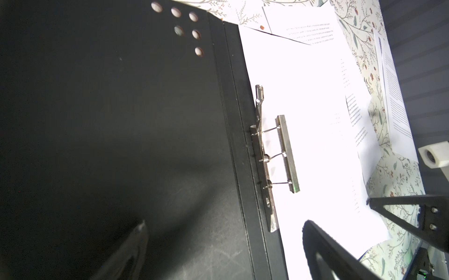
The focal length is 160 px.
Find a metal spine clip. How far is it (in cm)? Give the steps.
Position in the image: (262, 158)
Edges: (256, 160), (292, 152)
Size in the image = √((292 − 256)² + (160 − 152)²) = 37 px
Actual size ≈ 3.3 cm
Distance = focal length × actual size / size in the image = 160 × 3.3 / 37 = 14.3 cm
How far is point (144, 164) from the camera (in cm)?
10.4
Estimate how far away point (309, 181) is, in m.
0.194
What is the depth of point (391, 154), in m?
0.358
